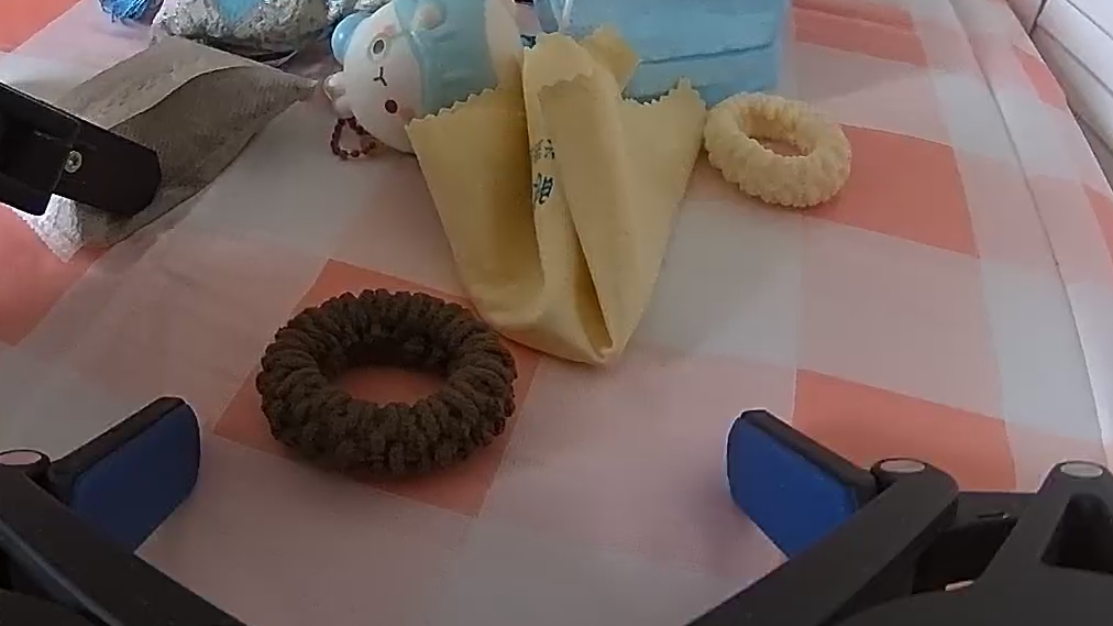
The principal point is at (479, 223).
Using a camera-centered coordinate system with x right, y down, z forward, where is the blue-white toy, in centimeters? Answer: (-1.1, -3.6, 19.9)
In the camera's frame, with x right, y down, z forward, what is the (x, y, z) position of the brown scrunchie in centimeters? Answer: (-1.5, 2.9, 16.5)
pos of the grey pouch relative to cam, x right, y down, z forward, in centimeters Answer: (-7.7, -2.8, 21.0)
